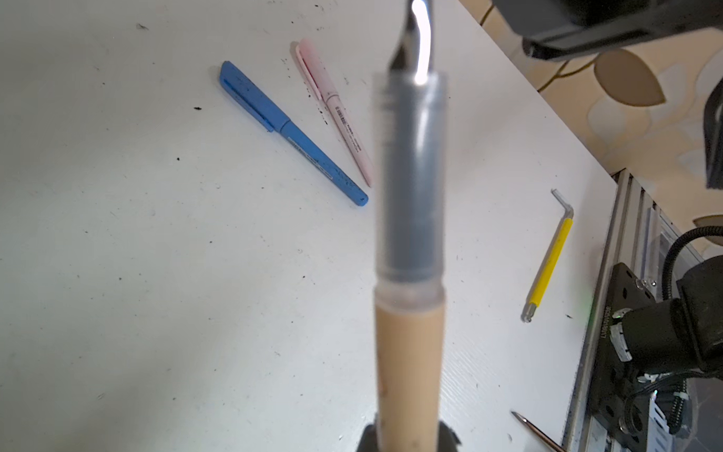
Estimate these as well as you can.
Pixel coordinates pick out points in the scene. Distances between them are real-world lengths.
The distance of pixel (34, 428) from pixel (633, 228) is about 0.614 meters.
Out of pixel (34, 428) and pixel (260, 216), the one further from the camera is pixel (260, 216).
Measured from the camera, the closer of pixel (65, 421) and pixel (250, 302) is pixel (65, 421).
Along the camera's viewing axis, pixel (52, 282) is 0.192 meters out.
